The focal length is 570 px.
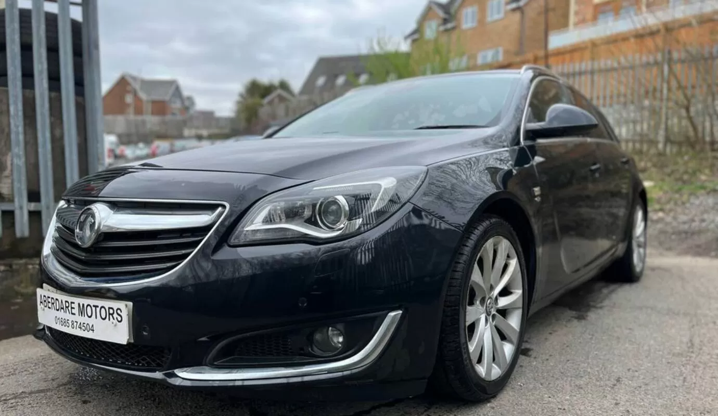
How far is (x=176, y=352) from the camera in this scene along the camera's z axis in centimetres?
182

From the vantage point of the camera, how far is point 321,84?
57.1 meters

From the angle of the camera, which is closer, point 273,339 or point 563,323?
point 273,339

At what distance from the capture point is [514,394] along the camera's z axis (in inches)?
93.7

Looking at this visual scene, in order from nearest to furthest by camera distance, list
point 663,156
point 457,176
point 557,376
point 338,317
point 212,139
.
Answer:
point 338,317 → point 457,176 → point 557,376 → point 663,156 → point 212,139

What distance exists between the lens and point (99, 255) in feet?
6.47

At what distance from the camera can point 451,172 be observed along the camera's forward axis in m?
2.17

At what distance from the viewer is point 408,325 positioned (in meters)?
1.88

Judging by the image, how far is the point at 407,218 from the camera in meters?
1.91

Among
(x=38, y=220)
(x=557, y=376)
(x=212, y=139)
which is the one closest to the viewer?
(x=557, y=376)

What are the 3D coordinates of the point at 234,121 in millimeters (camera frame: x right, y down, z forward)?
(-8665, -6049, 40000)

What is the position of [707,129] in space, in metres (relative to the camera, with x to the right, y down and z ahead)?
(5.41, -1.22, 8.89)

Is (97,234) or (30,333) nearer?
(97,234)

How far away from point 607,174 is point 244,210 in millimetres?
2667

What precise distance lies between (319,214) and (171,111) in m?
83.3

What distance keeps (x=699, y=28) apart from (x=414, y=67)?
26.8ft

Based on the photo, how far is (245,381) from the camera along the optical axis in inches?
70.5

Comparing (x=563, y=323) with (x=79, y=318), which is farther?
(x=563, y=323)

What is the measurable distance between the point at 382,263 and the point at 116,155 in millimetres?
29114

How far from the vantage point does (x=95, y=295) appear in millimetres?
1909

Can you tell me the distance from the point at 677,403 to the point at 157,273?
6.79ft

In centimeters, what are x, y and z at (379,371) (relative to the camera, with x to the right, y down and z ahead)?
(7, 53, 184)

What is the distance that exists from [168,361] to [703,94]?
9384mm
